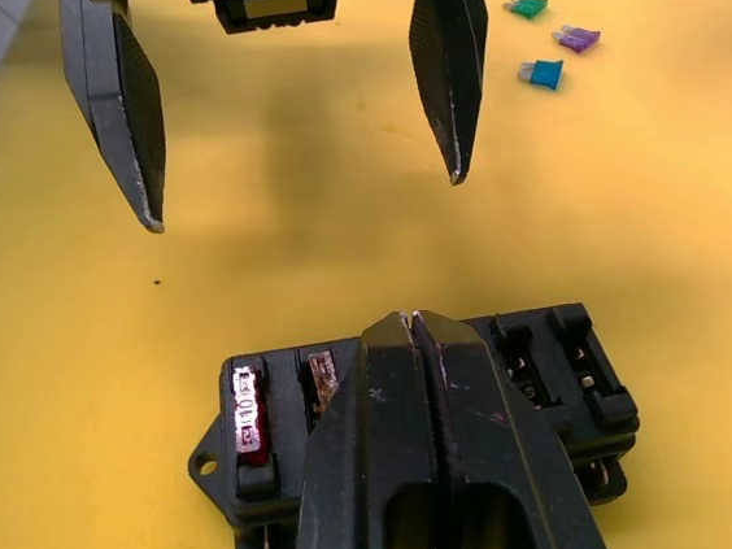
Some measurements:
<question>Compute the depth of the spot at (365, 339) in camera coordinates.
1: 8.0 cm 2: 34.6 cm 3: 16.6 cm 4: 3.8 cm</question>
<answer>1: 8.0 cm</answer>
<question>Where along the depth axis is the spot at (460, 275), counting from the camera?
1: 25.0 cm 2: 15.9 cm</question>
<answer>2: 15.9 cm</answer>
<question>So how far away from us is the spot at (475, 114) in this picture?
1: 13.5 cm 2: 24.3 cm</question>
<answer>1: 13.5 cm</answer>
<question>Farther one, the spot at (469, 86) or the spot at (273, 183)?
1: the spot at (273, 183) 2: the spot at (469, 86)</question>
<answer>1: the spot at (273, 183)</answer>
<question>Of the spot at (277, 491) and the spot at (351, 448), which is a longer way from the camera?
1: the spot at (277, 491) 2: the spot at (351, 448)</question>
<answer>1: the spot at (277, 491)</answer>
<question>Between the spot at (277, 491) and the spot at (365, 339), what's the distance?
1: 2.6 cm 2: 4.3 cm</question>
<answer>2: 4.3 cm</answer>
